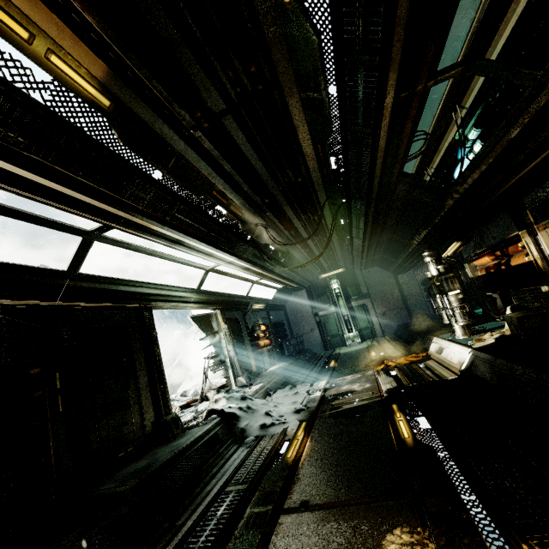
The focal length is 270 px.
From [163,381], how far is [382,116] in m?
6.05

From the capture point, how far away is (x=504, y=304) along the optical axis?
7.76m

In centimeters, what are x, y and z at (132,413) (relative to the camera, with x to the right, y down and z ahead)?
(-260, 255, 503)

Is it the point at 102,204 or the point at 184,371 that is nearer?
the point at 102,204

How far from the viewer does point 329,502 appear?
2912 mm

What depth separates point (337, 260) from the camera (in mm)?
16219

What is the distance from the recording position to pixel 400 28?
94.3 inches

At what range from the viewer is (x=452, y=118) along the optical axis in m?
4.87

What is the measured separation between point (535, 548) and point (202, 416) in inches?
223

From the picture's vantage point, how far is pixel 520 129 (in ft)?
11.3

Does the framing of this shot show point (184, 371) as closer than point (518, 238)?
No

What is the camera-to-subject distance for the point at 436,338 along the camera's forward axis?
8.20m

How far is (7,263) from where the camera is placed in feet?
11.5

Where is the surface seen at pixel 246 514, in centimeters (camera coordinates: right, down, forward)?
(-31, 265, 303)

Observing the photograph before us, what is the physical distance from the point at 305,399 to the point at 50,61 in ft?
24.6

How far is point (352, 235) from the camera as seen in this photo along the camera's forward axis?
9.45 m

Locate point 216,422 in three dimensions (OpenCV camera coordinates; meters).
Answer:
(-1.21, 3.09, 5.73)

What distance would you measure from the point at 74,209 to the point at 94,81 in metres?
1.59

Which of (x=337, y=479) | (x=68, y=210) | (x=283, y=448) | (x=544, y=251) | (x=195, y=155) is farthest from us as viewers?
(x=283, y=448)

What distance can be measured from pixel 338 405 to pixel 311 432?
1319 mm

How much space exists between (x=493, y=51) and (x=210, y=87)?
12.1 feet

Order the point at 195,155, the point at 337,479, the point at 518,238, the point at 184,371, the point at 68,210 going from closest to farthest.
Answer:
the point at 337,479, the point at 68,210, the point at 195,155, the point at 518,238, the point at 184,371

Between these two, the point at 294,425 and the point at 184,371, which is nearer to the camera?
the point at 294,425
